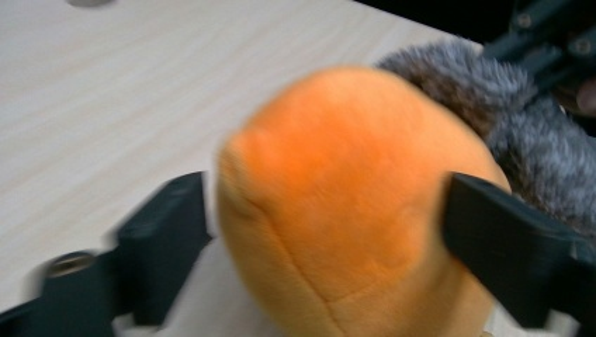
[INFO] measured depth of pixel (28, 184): 19.6 centimetres
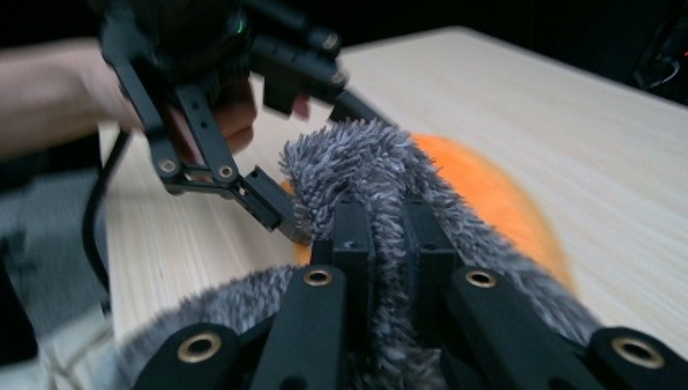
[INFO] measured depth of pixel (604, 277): 23.5 centimetres
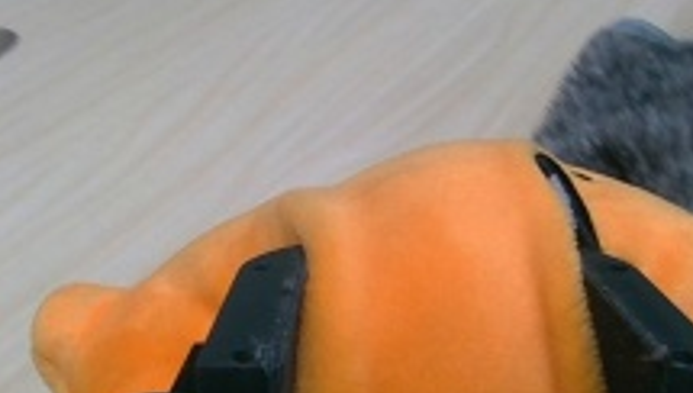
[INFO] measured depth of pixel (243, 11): 42.6 centimetres
